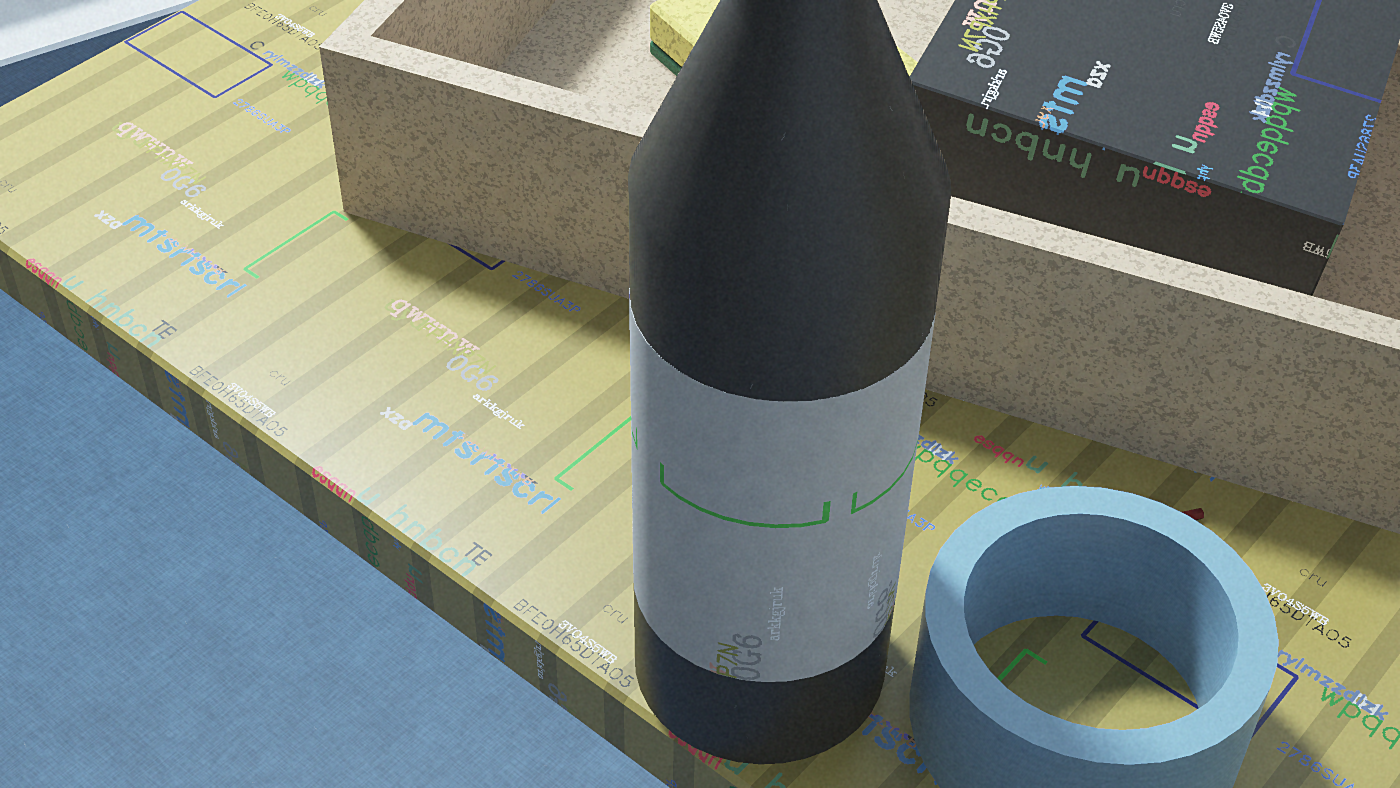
**How far does the point at (x=1121, y=102) sit from the point at (x=654, y=485) (centimeters)? Answer in JSON.**
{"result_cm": 27.0}

**How far into the scene is the point at (x=1121, y=102), counting from the camera (centimeters)? Answer in JSON.**
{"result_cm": 68.1}

**Give me the range from the camera to the point at (x=245, y=658). Report lengths in centimeters. Answer in JSON.**
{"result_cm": 174.3}

